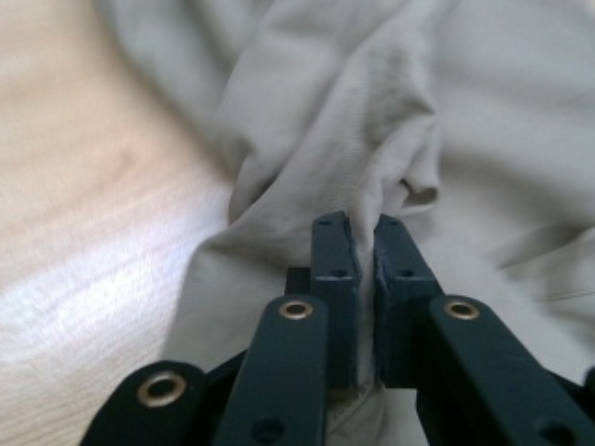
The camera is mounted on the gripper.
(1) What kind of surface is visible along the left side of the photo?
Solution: A light wooden surface
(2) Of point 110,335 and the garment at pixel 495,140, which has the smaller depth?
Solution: Point 110,335
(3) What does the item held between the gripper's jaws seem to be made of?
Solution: Woven fabric
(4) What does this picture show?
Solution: A black robotic gripper is pinching a fold of crumpled grey cloth that lies on a light wooden surface.
